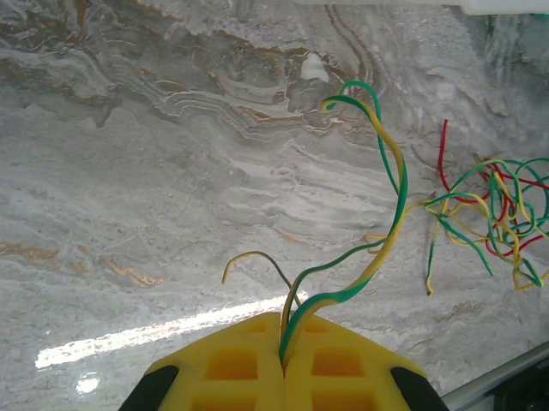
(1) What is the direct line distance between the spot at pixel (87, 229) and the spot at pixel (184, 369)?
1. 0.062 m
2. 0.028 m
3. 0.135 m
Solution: 3.
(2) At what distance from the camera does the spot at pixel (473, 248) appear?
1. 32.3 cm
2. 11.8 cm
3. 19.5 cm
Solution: 1.
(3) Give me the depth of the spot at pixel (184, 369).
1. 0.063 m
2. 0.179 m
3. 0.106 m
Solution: 1.
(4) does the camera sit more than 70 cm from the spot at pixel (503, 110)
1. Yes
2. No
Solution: 2.
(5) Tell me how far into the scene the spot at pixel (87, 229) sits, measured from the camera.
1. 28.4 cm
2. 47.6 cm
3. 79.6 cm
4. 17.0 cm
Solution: 4.
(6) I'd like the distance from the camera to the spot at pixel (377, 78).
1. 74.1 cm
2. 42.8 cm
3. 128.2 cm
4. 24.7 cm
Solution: 4.
